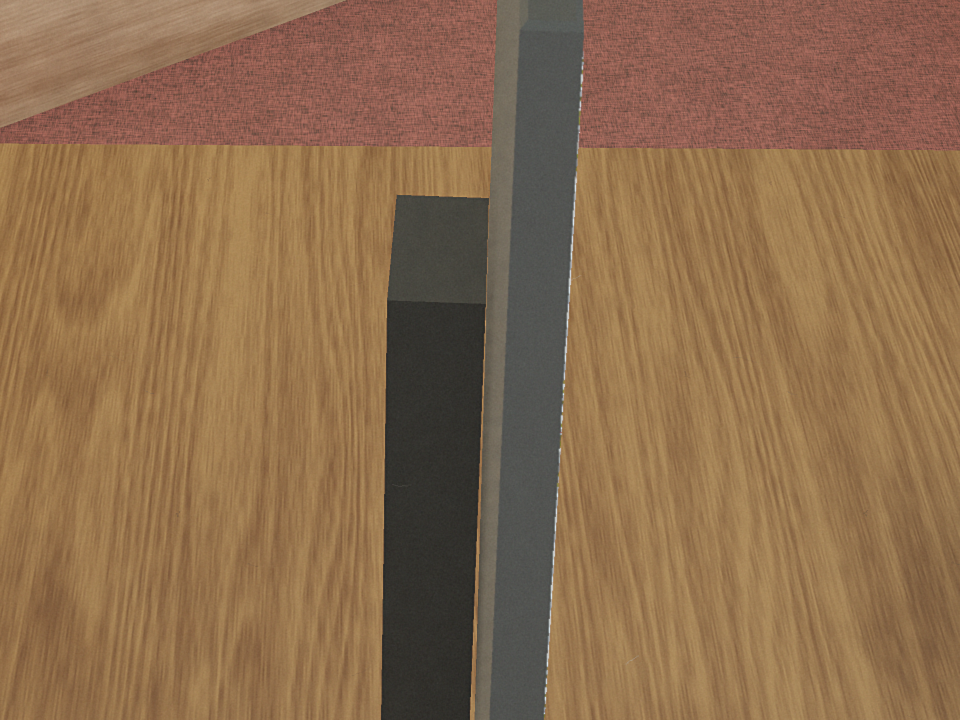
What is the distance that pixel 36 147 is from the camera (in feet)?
4.273

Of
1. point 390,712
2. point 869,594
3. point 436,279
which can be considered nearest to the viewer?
point 436,279

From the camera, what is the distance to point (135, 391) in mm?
1118

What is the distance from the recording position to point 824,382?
114.1 centimetres

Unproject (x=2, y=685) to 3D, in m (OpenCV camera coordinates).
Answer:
(-0.176, 0.120, 0.950)

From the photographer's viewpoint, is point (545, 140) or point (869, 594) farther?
point (869, 594)

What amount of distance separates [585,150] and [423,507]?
0.653 m

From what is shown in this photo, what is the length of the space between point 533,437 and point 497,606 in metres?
0.030

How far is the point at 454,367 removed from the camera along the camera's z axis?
662 millimetres

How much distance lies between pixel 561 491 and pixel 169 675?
19.4 centimetres

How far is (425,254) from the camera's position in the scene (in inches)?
26.42

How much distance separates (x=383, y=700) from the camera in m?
0.722

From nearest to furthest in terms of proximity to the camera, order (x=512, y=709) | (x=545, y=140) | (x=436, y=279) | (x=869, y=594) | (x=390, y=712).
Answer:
1. (x=545, y=140)
2. (x=512, y=709)
3. (x=436, y=279)
4. (x=390, y=712)
5. (x=869, y=594)

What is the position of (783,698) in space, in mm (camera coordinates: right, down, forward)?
(113, 126, 958)

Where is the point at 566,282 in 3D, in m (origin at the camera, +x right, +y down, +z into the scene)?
(0.011, -0.010, 0.338)

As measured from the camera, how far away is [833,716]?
37.42 inches

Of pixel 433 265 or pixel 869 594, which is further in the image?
pixel 869 594

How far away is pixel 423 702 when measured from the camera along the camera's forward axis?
0.722 metres

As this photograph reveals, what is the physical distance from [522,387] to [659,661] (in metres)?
0.640

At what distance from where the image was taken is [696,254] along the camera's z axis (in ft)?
4.044

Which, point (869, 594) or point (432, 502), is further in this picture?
point (869, 594)

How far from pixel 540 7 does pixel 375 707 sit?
0.650 metres

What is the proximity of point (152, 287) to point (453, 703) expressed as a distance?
0.508 m
